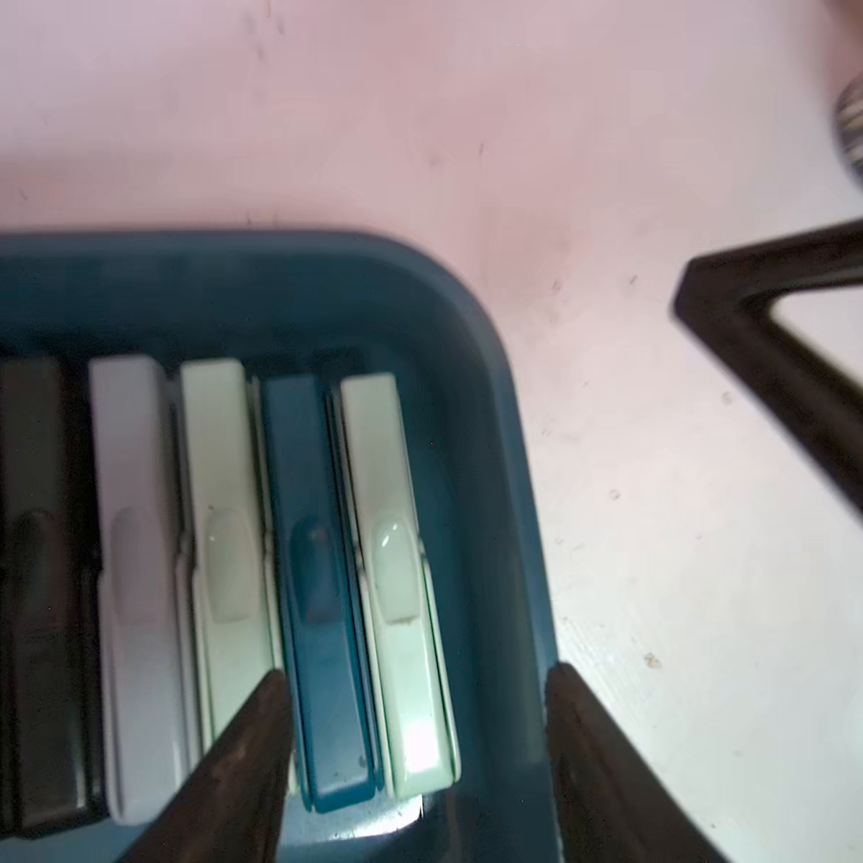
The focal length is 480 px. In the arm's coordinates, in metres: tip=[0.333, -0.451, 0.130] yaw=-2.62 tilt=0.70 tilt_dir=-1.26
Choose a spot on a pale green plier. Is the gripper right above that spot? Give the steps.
Pale green plier: at (397, 584)
Spot straight below the gripper: (374, 627)
Error right in the picture ≈ 0.009 m
Error up in the picture ≈ 0.013 m
Picture right, in the arm's axes = (cos(yaw), sin(yaw)) = (cos(-2.62), sin(-2.62)) = (-0.867, -0.498)
Picture up, in the arm's axes = (-sin(yaw), cos(yaw)) = (0.498, -0.867)
Move = error right * picture right + error up * picture up = 0.009 * (-0.867, -0.498) + 0.013 * (0.498, -0.867) = (-0.001, -0.016) m
Target = tip + move = (0.333, -0.451) + (-0.001, -0.016) = (0.332, -0.467) m
Distance to move = sqrt((-0.001)^2 + (-0.016)^2) = 0.016 m
Lined up (within 0.02 m)? 0.016 < 0.02, so yes
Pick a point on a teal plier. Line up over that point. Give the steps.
Teal plier: at (318, 598)
Spot straight below the gripper: (374, 627)
Error right in the picture ≈ -0.019 m
Error up in the picture ≈ 0.010 m
Picture right, in the arm's axes = (cos(yaw), sin(yaw)) = (cos(-2.62), sin(-2.62)) = (-0.867, -0.498)
Picture up, in the arm's axes = (-sin(yaw), cos(yaw)) = (0.498, -0.867)
Move = error right * picture right + error up * picture up = -0.019 * (-0.867, -0.498) + 0.010 * (0.498, -0.867) = (0.021, 0.001) m
Target = tip + move = (0.333, -0.451) + (0.021, 0.001) = (0.354, -0.450) m
Distance to move = sqrt(0.021^2 + 0.001^2) = 0.021 m
Lined up already (within 0.02 m)? 0.021 >= 0.02, so no
